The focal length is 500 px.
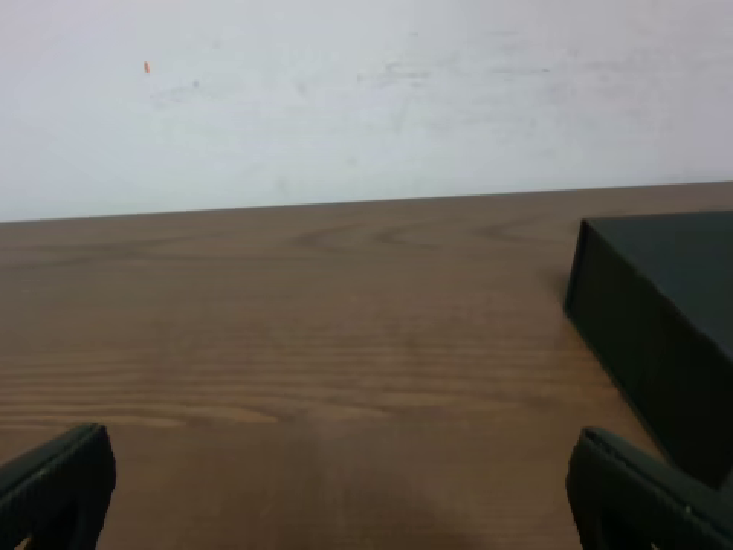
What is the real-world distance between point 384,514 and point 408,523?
0.043 ft

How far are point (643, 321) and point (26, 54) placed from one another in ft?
2.09

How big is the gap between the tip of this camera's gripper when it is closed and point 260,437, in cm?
22.4

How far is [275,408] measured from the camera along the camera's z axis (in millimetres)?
321

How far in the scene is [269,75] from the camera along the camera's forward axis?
550 mm

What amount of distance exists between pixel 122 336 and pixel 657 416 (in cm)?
38.0

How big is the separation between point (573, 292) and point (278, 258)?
269 mm

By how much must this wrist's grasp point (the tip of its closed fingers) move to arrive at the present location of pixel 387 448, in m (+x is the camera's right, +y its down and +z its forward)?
(0.019, 0.068, 0.199)

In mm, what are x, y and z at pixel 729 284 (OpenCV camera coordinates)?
(204, 6, 289)

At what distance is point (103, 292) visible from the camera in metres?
0.45

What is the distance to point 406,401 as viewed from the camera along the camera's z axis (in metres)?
0.33

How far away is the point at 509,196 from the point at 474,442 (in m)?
0.38

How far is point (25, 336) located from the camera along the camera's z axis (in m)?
0.39

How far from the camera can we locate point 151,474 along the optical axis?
0.916ft

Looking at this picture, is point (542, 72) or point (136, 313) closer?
point (136, 313)

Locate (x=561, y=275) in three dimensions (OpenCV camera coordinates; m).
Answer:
(0.173, 0.001, 0.452)

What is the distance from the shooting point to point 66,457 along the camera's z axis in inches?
3.07

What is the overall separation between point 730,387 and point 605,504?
204 mm

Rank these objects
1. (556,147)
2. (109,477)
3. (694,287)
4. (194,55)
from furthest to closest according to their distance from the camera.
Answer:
(556,147)
(194,55)
(694,287)
(109,477)

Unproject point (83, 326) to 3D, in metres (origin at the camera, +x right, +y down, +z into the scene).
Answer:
(-0.240, 0.043, 0.405)

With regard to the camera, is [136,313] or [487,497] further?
[136,313]

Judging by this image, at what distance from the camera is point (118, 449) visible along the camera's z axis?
29.3cm

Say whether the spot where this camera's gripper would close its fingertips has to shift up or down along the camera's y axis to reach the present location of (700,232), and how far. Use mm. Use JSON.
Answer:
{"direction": "up", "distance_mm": 62}

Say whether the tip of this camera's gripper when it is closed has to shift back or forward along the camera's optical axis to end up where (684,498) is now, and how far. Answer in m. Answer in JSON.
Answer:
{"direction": "back", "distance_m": 0.027}

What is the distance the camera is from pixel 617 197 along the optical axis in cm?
59.8

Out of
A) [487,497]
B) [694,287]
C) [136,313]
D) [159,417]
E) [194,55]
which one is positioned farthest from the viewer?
[194,55]

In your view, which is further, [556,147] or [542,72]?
[556,147]
